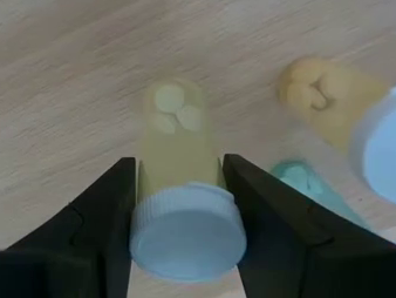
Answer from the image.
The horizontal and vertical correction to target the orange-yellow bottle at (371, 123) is 1.6 inches to the right and 0.9 inches up.
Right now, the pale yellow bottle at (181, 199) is 1.2 inches from the gripper tips.
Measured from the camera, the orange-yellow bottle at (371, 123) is 3.4 inches away.
